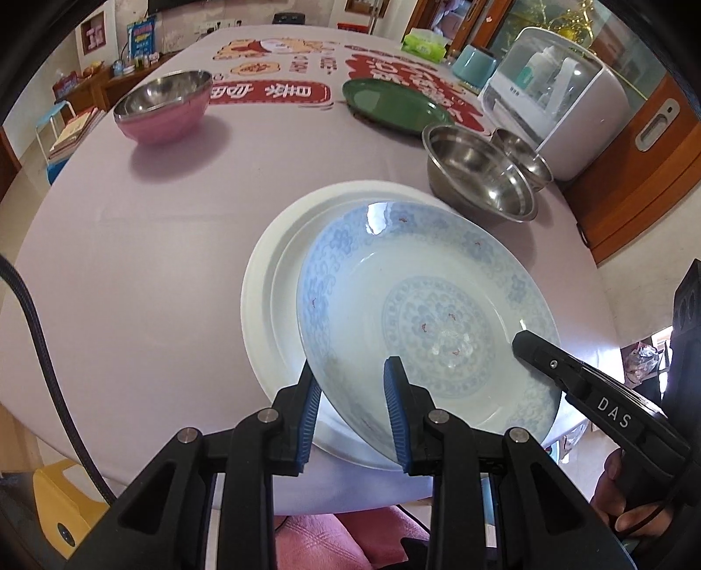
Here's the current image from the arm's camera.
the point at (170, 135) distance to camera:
20.2 cm
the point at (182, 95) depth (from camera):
16.8 cm
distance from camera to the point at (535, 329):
16.0 cm
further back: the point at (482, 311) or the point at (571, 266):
The point at (571, 266)
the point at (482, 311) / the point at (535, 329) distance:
4.4 cm
